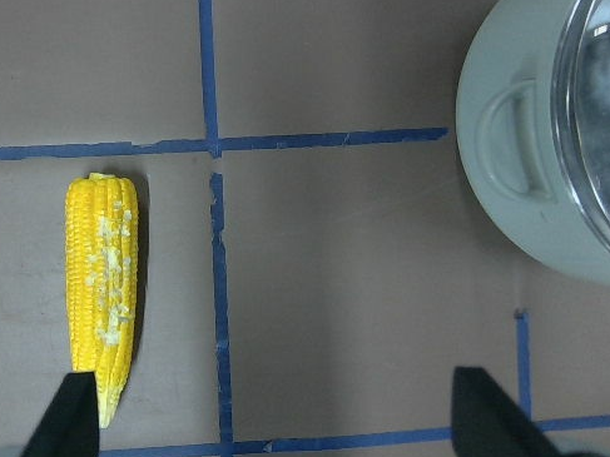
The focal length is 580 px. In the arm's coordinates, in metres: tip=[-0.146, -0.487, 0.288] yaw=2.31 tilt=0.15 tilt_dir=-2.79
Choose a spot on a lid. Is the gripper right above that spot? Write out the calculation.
Lid: pixel (595, 179)
Spot straight below the gripper: (223, 259)
Gap right in the picture ≈ 0.209 m
Gap up in the picture ≈ 0.054 m
Picture right, in the arm's axes = (cos(yaw), sin(yaw)) = (cos(2.31), sin(2.31)) = (-0.674, 0.739)
Picture up, in the arm's axes = (-sin(yaw), cos(yaw)) = (-0.739, -0.674)
Move = gap right × picture right + gap up × picture up = 0.209 × (-0.674, 0.739) + 0.054 × (-0.739, -0.674) = (-0.181, 0.118) m
Target = tip + move = (-0.146, -0.487) + (-0.181, 0.118) = (-0.327, -0.369) m
Length of the move = √((-0.181)² + 0.118²) = 0.216 m
Lined up (within 0.02 m)? 0.216 ≥ 0.02, so no
